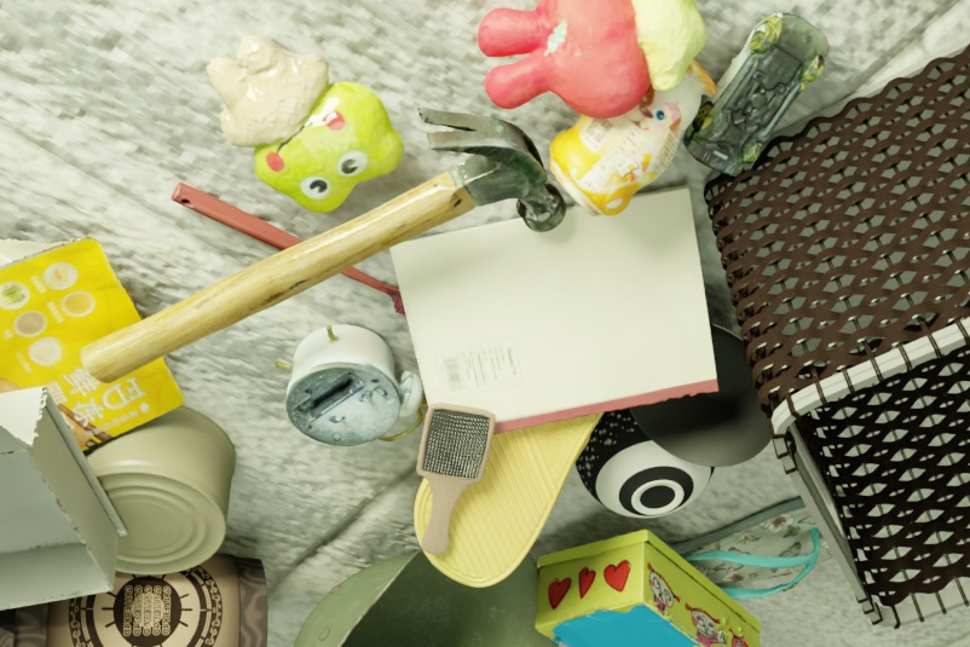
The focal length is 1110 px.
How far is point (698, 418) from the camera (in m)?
0.82
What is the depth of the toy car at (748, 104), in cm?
69.4
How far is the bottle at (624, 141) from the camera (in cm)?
68.8
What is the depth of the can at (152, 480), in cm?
86.3
